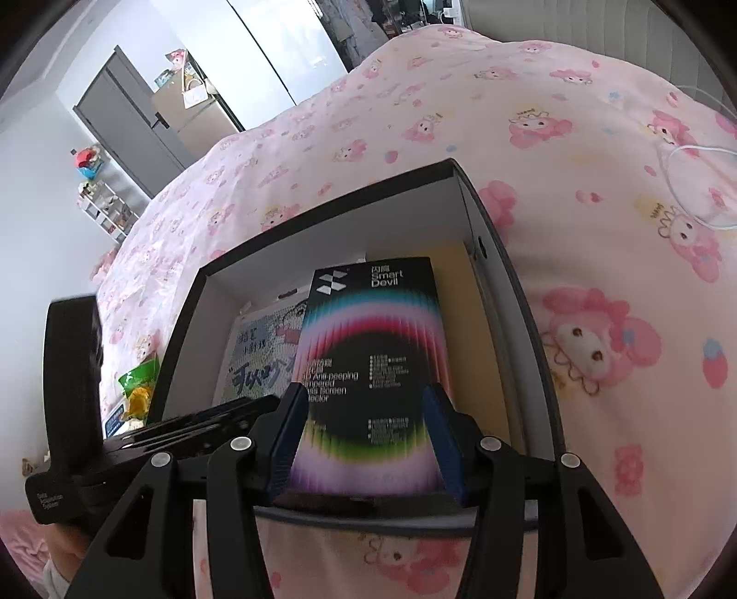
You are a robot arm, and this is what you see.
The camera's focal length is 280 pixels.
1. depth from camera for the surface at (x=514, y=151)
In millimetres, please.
About 243 millimetres.
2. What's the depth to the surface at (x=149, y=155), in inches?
About 71.7 inches.
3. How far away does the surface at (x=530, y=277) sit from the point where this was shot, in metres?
About 0.182 metres.
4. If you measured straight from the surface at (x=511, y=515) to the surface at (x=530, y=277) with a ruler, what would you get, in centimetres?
About 17.6 centimetres.
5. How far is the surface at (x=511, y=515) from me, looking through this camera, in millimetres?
About 48 millimetres.
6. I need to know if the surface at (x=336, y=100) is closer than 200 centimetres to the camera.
Yes.
